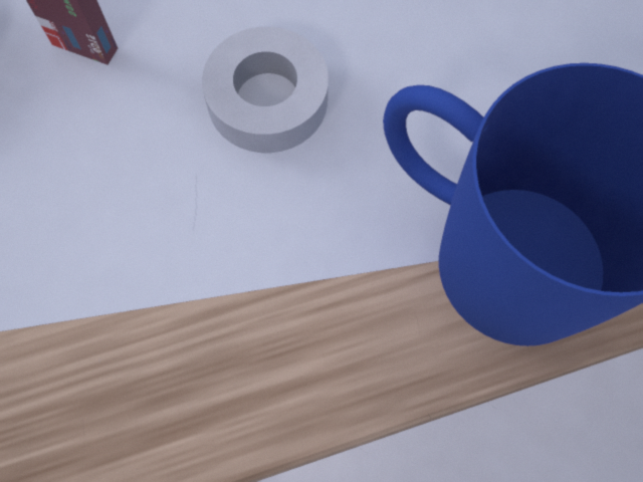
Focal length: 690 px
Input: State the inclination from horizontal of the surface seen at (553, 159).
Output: 86°
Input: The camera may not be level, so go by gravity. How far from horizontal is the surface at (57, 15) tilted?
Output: 90°
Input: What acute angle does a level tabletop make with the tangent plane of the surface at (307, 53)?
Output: 0°
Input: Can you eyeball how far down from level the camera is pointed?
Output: 69°
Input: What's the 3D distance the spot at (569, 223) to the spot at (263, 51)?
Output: 17 centimetres
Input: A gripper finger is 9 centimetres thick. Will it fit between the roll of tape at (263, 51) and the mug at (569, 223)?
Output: No
